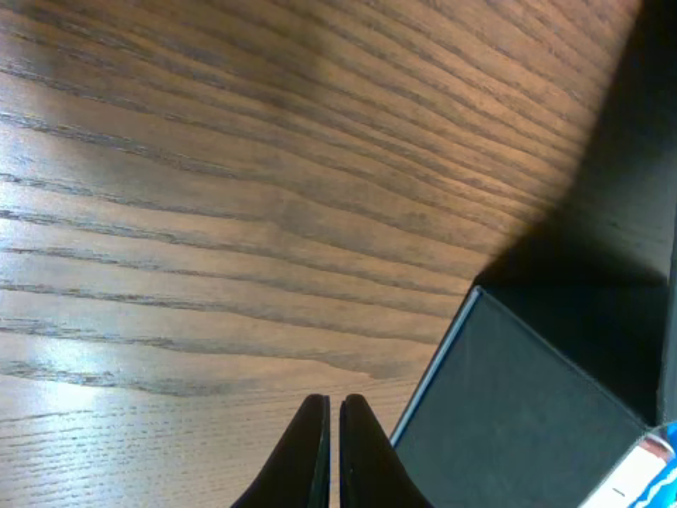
depth difference (the point at (570, 353) farther than the point at (263, 182)) ... 4 cm
dist the point at (263, 182) to the point at (294, 302) ... 5 cm
the point at (294, 302) depth ... 16 cm
nearer item, the point at (206, 61) vs the point at (281, 285) ... the point at (206, 61)
distance from camera to the point at (480, 486) ... 19 cm
distance from the point at (480, 486) to the point at (570, 353) ... 7 cm
camera depth of the point at (315, 329) ... 17 cm
